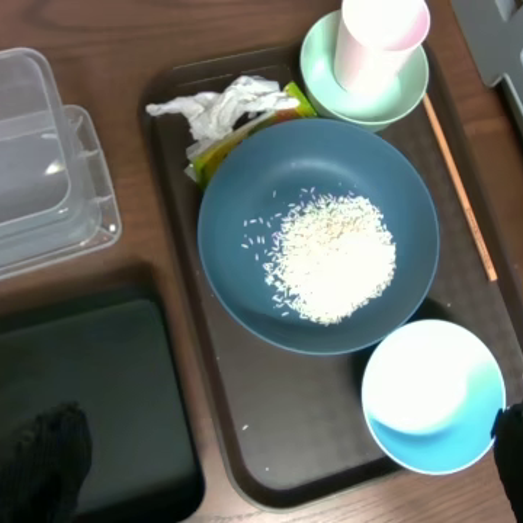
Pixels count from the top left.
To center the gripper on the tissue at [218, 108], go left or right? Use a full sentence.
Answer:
The side of the gripper that the tissue at [218, 108] is on is the left.
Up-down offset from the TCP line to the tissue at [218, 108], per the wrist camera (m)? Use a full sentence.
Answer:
In the eye-in-hand camera, the up/down gap between the gripper's aim and the tissue at [218, 108] is 0.012 m up.
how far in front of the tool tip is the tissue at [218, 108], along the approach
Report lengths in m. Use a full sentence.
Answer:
Along where the gripper points, the separation between its tips and the tissue at [218, 108] is 0.359 m.
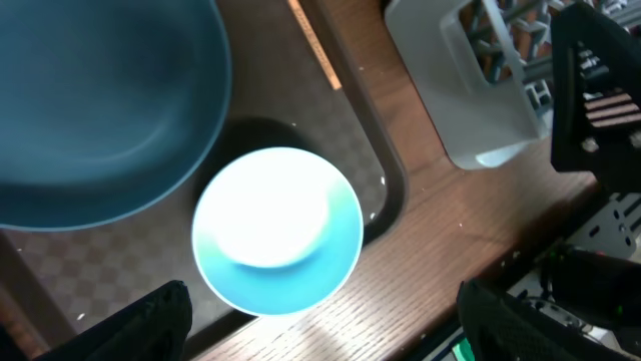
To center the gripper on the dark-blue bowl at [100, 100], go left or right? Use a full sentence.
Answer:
The side of the gripper that the dark-blue bowl at [100, 100] is on is the left.
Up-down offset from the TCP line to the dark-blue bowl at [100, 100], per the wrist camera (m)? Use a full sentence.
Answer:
In the eye-in-hand camera, the up/down gap between the gripper's aim and the dark-blue bowl at [100, 100] is 0.021 m up.
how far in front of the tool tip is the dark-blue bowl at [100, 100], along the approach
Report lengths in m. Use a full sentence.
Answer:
Along where the gripper points, the separation between its tips and the dark-blue bowl at [100, 100] is 0.165 m.
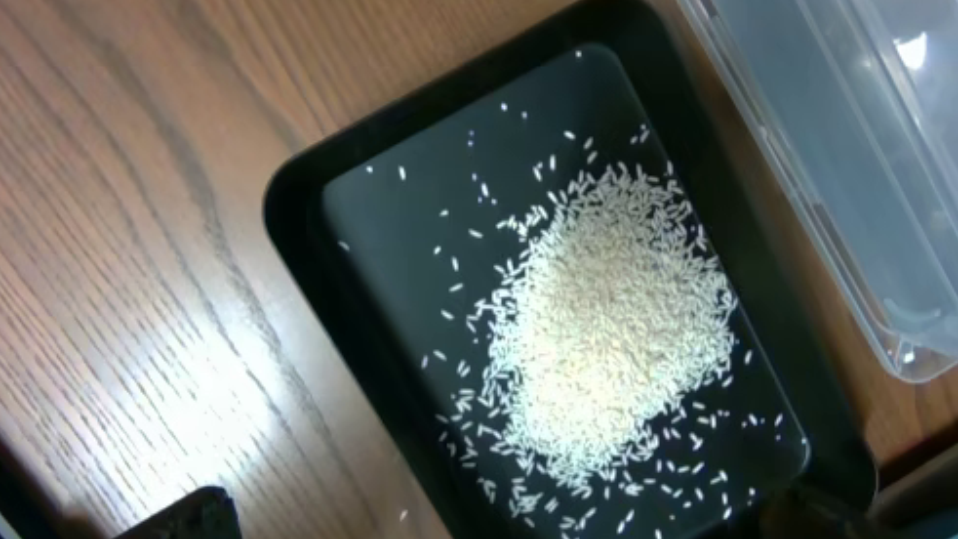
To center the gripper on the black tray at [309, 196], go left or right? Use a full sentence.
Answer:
The side of the gripper that the black tray is on is the left.
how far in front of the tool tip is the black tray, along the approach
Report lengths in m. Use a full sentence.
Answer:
Along where the gripper points, the separation between its tips and the black tray is 0.210 m.
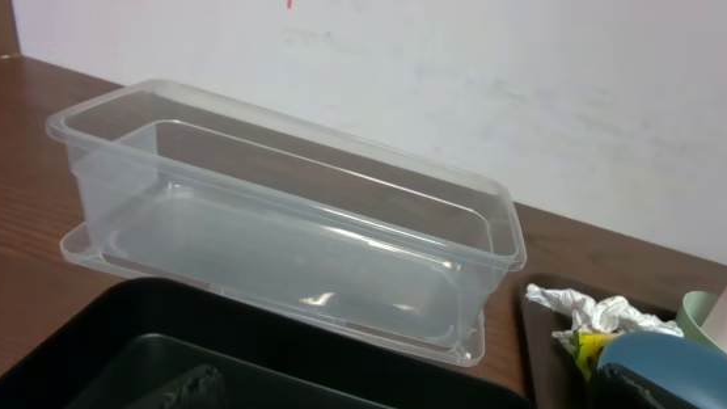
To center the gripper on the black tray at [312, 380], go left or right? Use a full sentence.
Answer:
The side of the gripper that the black tray is on is the left.
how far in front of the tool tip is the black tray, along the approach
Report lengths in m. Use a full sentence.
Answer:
Along where the gripper points, the separation between its tips and the black tray is 0.135 m.
